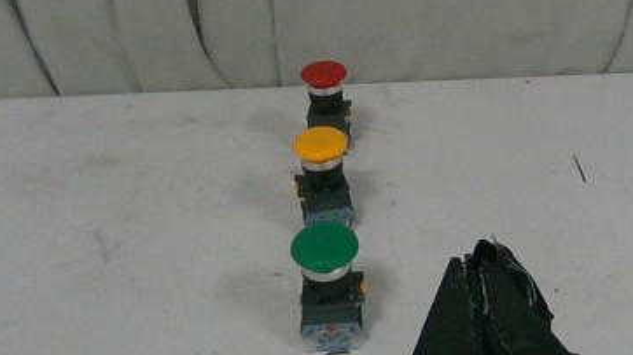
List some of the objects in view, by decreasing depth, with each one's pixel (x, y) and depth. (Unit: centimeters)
red push button: [324, 74], 57.9 cm
yellow push button: [322, 144], 48.3 cm
green push button: [320, 247], 39.3 cm

